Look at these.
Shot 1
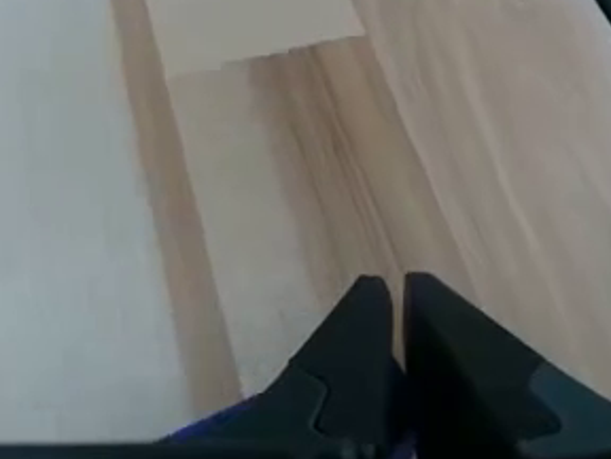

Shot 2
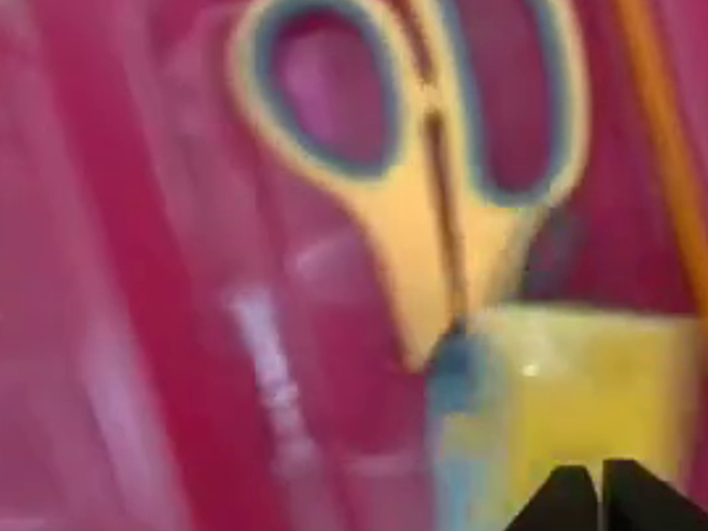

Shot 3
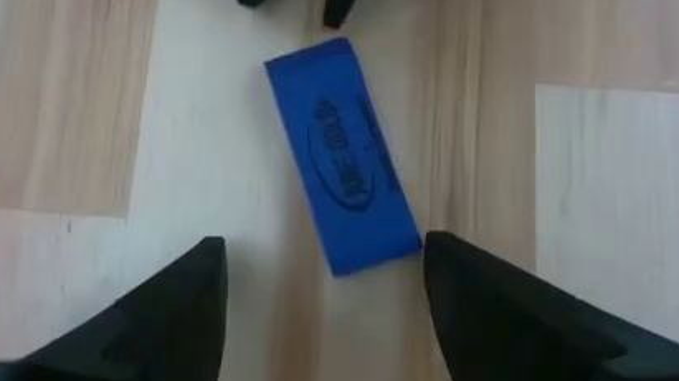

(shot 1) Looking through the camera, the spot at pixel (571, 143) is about thirteen centimetres away.
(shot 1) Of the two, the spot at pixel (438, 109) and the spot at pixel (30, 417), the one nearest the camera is the spot at pixel (30, 417).
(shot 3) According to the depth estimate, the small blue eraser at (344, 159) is eleven centimetres from the camera.
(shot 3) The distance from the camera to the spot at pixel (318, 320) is eleven centimetres.
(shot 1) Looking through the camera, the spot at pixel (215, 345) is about eleven centimetres away.
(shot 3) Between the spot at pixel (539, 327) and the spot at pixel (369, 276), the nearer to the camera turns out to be the spot at pixel (539, 327).
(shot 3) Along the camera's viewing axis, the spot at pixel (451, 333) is ten centimetres out.
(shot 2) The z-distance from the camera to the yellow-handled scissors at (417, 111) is nineteen centimetres.
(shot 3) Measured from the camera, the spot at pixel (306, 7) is twelve centimetres away.
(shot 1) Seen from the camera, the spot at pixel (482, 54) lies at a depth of fourteen centimetres.
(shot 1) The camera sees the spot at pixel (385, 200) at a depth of twelve centimetres.
